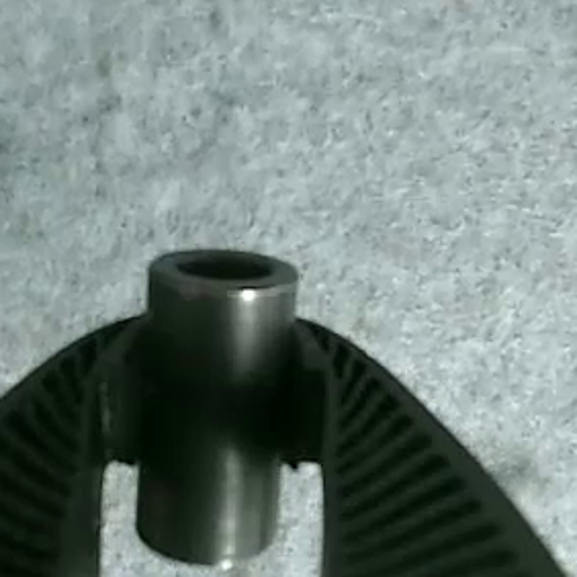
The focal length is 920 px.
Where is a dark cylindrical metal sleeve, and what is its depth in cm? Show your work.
Position in the image: (217, 324)
Opposite edges: (207, 564), (220, 253)
Apparent size = sqrt((220 - 207)**2 + (564 - 253)**2) = 311 px
Real size ~ 4.0 cm
Depth = focal length * real size / apparent size = 920 * 4.0 / 311 = 11.8 cm
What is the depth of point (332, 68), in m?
0.211
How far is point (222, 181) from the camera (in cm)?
20.4
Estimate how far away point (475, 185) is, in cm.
21.8
